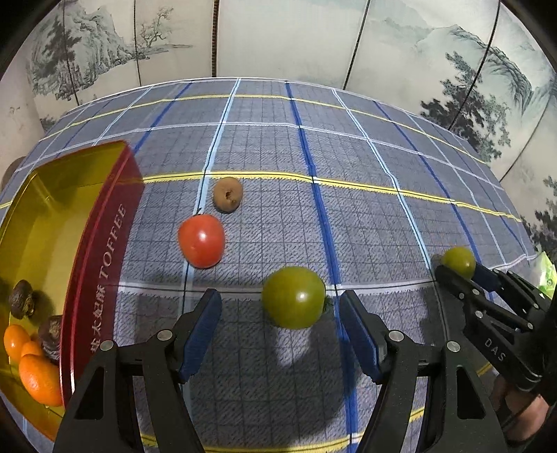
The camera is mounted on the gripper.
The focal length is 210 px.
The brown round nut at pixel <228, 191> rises 0.022 m from the table.
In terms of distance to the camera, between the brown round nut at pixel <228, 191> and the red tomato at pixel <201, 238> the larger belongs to the brown round nut.
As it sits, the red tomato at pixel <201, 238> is 0.028 m tall.
